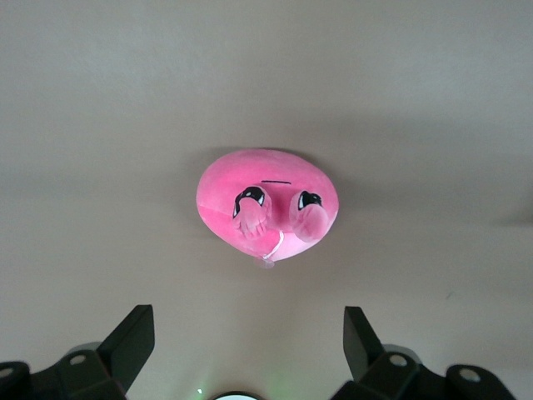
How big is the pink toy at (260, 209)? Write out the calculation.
Actual span ≈ 14.6 cm
Edge pixels: (237, 249), (293, 155)
Span in pixels = √((293 - 237)² + (249 - 155)²) = 109 px
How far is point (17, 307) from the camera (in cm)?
56.7
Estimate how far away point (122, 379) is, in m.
0.12
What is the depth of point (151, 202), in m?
0.51
